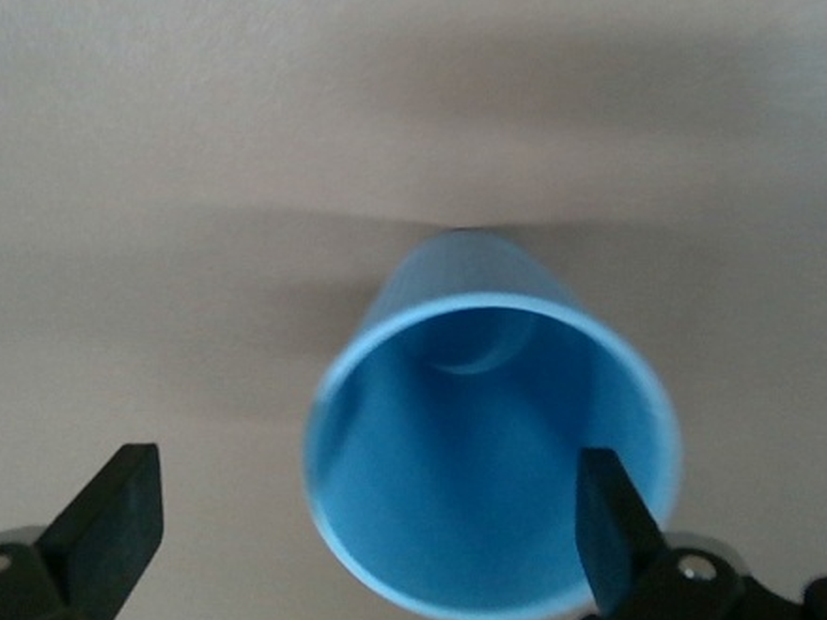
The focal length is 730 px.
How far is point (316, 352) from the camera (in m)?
0.26
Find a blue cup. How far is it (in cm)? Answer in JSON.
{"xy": [472, 386], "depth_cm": 25.7}
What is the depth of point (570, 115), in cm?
24.1
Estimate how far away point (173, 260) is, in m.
0.25
